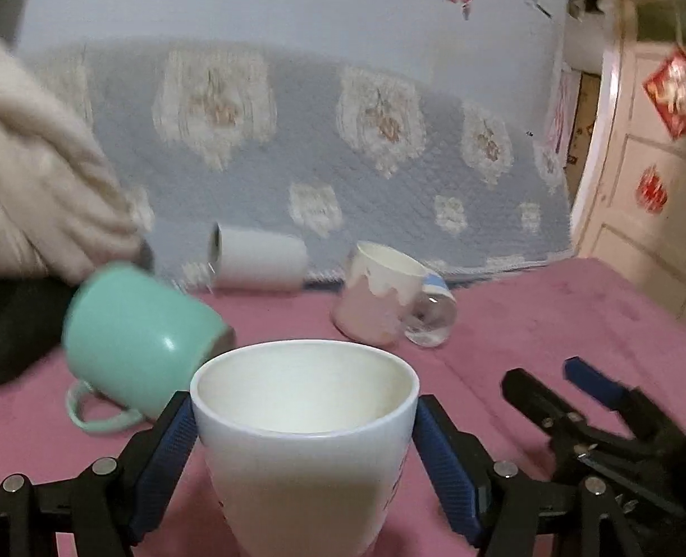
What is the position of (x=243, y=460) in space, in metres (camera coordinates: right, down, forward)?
(-0.026, 0.049, 0.081)

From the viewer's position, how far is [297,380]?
0.464 feet

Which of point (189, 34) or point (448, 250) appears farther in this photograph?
point (448, 250)

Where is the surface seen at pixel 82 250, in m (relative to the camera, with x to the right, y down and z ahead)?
(-0.238, -0.031, 0.253)

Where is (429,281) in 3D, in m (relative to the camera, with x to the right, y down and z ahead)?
(0.108, 0.002, 0.421)

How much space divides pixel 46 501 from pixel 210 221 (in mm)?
469

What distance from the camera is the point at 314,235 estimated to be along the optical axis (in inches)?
21.09

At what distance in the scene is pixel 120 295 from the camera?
0.173m

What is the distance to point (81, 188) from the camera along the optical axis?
0.247 metres

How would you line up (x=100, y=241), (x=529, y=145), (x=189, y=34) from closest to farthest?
(x=100, y=241)
(x=189, y=34)
(x=529, y=145)

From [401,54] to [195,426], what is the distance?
0.770 metres

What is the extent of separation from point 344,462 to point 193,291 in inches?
13.62

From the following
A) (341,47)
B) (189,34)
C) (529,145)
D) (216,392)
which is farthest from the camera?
(529,145)

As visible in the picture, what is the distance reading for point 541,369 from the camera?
38.0 cm

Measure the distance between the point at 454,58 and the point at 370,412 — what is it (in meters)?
0.835

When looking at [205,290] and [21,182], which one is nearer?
[21,182]

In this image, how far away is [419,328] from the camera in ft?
1.348

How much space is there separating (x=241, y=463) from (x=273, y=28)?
0.672m

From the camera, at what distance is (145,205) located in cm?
43.1

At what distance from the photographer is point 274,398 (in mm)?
137

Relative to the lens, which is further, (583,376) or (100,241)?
(100,241)

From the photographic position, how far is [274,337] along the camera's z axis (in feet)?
1.085

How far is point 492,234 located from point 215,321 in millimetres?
689
